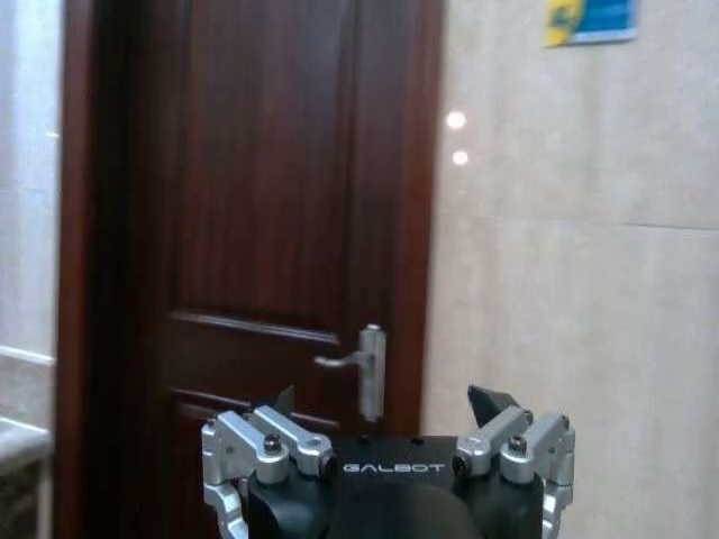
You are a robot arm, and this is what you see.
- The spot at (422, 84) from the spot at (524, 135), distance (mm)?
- I'd say 171 mm.
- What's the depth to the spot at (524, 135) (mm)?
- The camera is 575 mm from the spot at (524, 135).
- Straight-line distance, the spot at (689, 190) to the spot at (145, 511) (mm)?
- Approximately 1169 mm.
